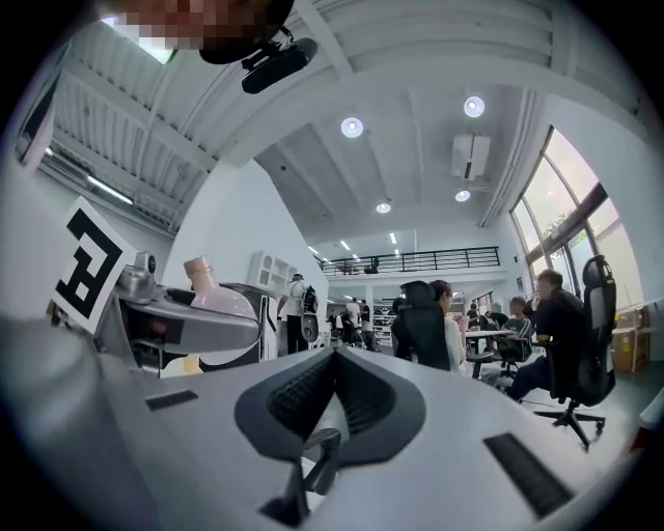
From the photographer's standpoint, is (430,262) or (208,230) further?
(430,262)

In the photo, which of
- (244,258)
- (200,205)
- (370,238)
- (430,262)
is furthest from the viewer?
(370,238)

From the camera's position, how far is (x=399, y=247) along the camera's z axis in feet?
22.04

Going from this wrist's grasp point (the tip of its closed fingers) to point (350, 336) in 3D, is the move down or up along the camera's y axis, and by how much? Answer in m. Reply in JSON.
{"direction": "down", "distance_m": 1.829}

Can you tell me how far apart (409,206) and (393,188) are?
3.939 feet

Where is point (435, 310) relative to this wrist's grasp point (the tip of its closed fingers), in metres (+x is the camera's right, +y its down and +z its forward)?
(0.659, 0.219, 0.795)

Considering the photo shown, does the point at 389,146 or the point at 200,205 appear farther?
the point at 389,146

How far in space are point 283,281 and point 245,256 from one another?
877 millimetres

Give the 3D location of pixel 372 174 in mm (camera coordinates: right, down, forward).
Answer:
(1455, -3617, 5393)

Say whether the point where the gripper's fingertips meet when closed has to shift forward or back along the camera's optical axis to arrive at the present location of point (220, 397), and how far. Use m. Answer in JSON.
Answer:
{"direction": "back", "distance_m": 0.059}

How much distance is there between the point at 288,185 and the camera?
5.85 metres

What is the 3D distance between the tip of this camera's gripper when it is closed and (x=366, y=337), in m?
4.49

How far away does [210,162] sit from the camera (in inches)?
57.31

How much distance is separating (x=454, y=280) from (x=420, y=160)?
14.789 ft

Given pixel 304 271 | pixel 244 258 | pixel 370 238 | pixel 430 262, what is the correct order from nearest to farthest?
pixel 244 258 → pixel 304 271 → pixel 430 262 → pixel 370 238

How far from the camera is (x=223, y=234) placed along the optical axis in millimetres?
2093

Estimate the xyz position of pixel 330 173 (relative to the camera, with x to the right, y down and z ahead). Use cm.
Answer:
(-17.7, -369.8, 552.5)

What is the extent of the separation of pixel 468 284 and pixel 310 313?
20.859ft

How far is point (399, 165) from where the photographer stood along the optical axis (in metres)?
4.76

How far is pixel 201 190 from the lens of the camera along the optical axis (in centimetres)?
111.1

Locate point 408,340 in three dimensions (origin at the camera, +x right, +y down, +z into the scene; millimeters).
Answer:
(568, 558, 1091)

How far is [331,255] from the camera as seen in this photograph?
805.8 centimetres

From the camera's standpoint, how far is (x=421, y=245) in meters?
6.10

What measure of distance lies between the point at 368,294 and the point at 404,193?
4398mm

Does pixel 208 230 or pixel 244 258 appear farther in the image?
pixel 244 258

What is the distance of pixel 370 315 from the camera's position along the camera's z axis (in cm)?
556.3

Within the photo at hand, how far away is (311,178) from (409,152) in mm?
3706
